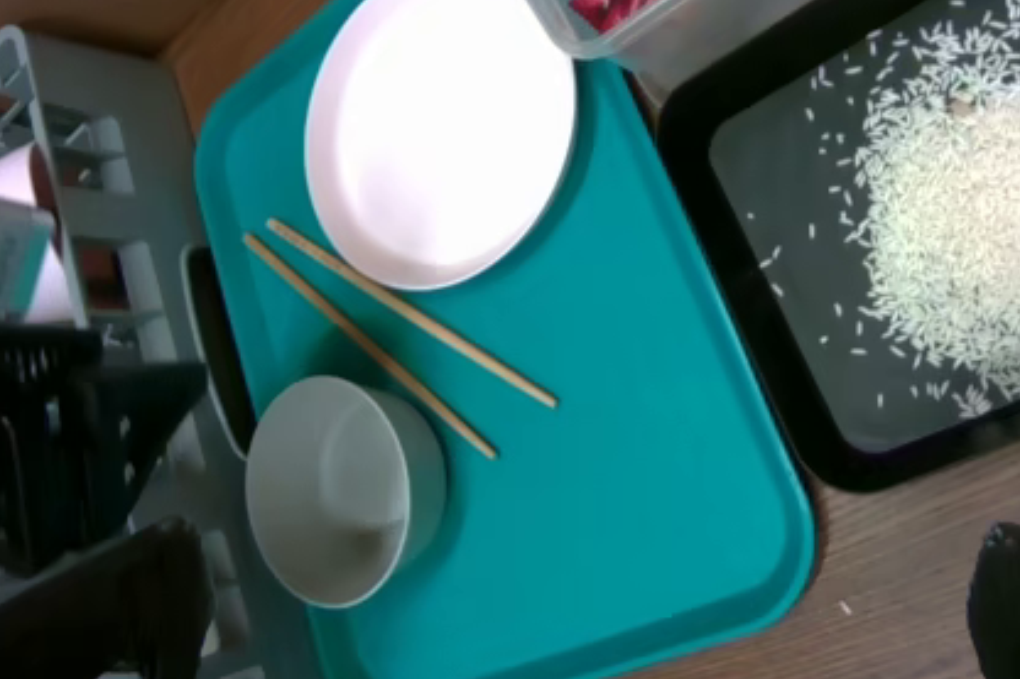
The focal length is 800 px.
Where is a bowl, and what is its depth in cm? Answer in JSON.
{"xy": [344, 466], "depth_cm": 46.8}
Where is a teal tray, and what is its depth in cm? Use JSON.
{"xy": [619, 557], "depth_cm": 38.7}
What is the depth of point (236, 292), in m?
0.517
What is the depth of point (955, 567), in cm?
32.0
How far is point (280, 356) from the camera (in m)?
0.505
